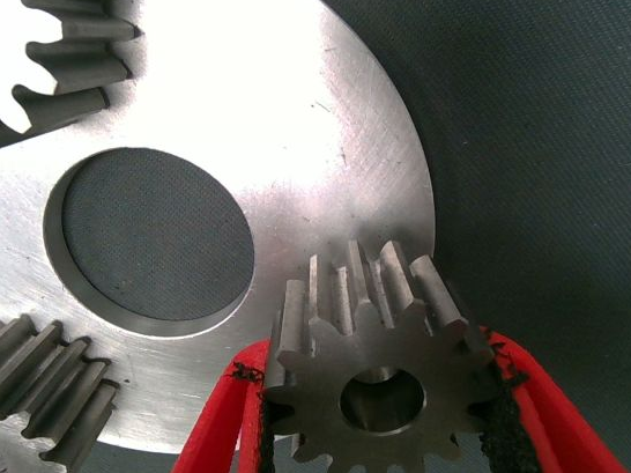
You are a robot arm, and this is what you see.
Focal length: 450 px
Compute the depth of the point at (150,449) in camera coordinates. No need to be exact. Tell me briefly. The scene depth at the point at (150,449) is 14 cm.
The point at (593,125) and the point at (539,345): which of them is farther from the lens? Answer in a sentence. Checking the point at (593,125) against the point at (539,345), the farther from the camera turns out to be the point at (539,345).
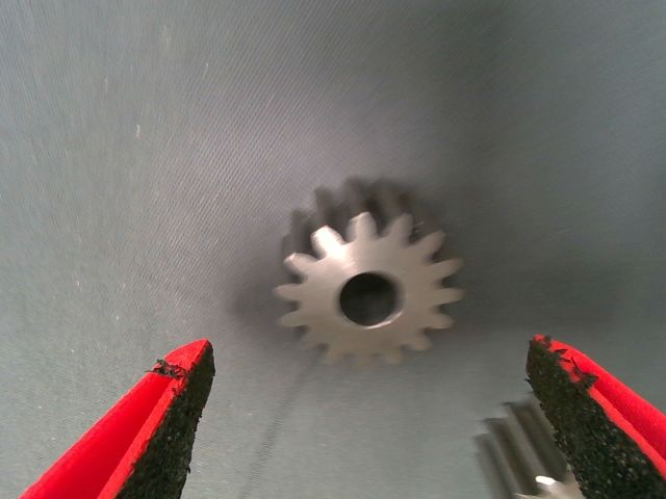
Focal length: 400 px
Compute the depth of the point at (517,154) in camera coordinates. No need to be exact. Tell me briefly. The scene depth at the point at (517,154) is 10 cm.
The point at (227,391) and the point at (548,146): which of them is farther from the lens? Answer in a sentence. Checking the point at (227,391) against the point at (548,146), the farther from the camera turns out to be the point at (227,391).
